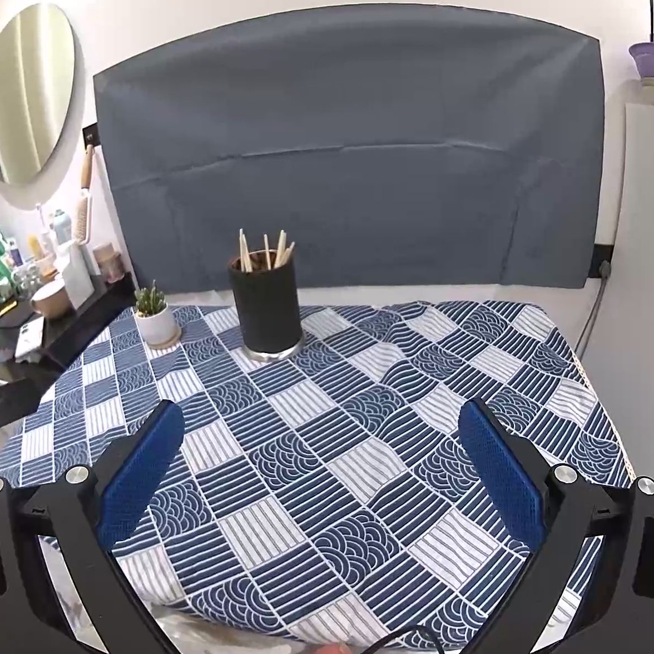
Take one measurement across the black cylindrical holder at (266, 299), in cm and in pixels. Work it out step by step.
Real size ≈ 18.9 cm
Edges: (258, 251), (273, 359)
Size in the image = √((273 - 258)² + (359 - 251)²) = 109 px
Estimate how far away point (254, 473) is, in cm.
38.2
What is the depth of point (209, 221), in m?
0.73
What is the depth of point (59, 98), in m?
0.57
